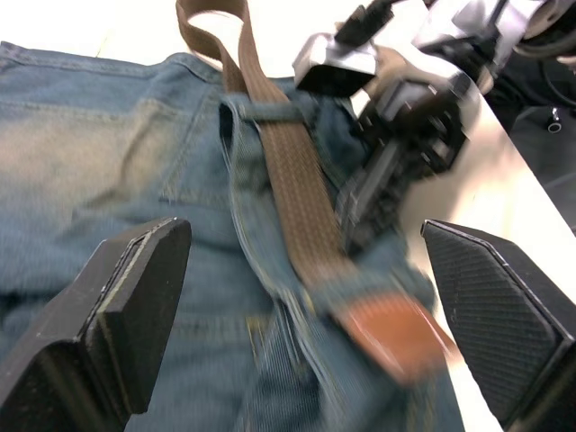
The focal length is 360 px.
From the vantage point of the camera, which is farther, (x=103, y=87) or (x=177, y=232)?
(x=103, y=87)

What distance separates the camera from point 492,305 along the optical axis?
0.071 metres

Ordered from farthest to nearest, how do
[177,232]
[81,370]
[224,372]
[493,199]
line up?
[493,199]
[224,372]
[177,232]
[81,370]

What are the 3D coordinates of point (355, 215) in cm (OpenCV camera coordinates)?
(3.9, 0.0, 20.7)

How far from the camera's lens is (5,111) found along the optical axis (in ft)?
0.892

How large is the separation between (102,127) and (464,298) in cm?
28.2

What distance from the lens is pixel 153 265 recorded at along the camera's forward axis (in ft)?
0.238

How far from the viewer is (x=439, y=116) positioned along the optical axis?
195 mm

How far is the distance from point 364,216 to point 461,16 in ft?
0.446

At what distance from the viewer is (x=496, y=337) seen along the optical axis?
0.070 meters

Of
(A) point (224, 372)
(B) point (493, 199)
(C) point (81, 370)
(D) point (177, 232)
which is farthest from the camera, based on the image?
(B) point (493, 199)

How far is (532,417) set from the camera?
0.063m

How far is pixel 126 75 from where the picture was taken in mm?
311

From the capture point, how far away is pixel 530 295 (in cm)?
6.2

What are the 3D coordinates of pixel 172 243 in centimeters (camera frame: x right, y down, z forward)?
(-2.8, 0.7, 8.5)

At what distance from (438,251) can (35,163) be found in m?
0.272

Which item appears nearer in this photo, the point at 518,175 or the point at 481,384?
the point at 481,384

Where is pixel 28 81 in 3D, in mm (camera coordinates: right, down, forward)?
(-220, -114, 295)

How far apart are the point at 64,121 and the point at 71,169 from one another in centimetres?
5.1

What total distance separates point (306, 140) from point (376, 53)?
7.0cm

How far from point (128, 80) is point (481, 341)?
330 mm

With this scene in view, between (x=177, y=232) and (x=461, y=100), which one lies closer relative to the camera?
(x=177, y=232)

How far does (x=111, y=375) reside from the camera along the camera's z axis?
62mm
